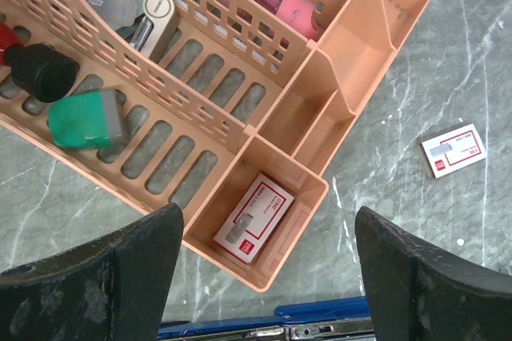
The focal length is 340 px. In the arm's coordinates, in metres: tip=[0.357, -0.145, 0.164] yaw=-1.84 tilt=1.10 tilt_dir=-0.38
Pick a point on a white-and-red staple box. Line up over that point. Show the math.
White-and-red staple box: at (254, 218)
Spot straight below the gripper: (240, 225)
Error right in the picture ≈ 0.012 m
Error up in the picture ≈ 0.006 m
Picture right, in the arm's axes = (cos(yaw), sin(yaw)) = (cos(-1.84), sin(-1.84)) = (-0.266, -0.964)
Picture up, in the arm's axes = (-sin(yaw), cos(yaw)) = (0.964, -0.266)
Move = error right * picture right + error up * picture up = 0.012 * (-0.266, -0.964) + 0.006 * (0.964, -0.266) = (0.003, -0.013) m
New position = tip + move = (0.357, -0.145) + (0.003, -0.013) = (0.360, -0.158) m
Distance to move = sqrt(0.003^2 + (-0.013)^2) = 0.013 m
Already lined up (within 0.02 m)? 0.013 < 0.02, so yes
